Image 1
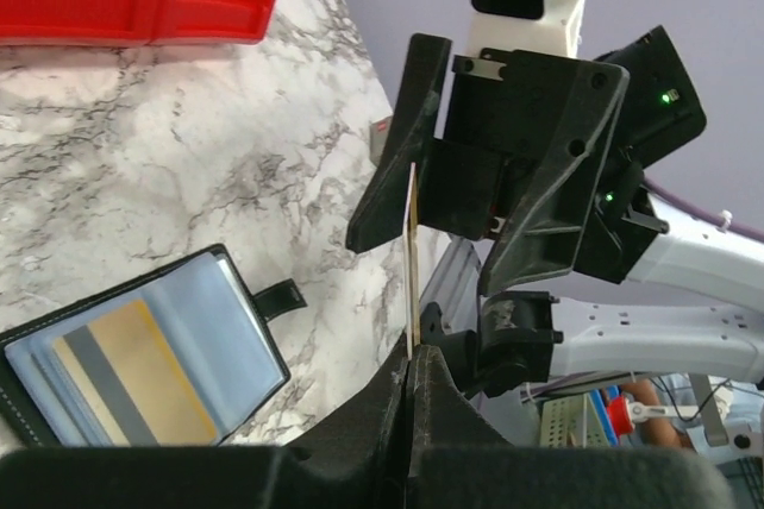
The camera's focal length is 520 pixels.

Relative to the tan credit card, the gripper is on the right.
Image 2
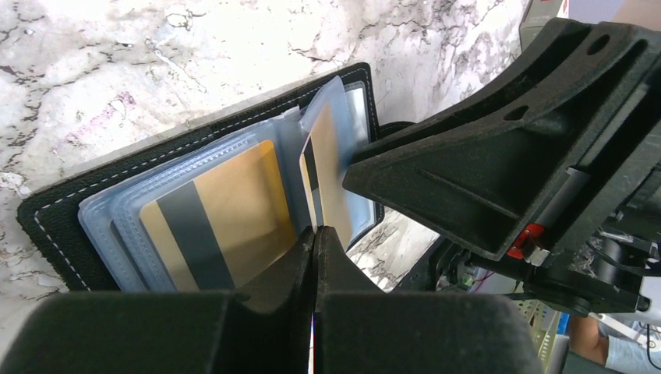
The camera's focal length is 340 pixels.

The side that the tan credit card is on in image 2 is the left.
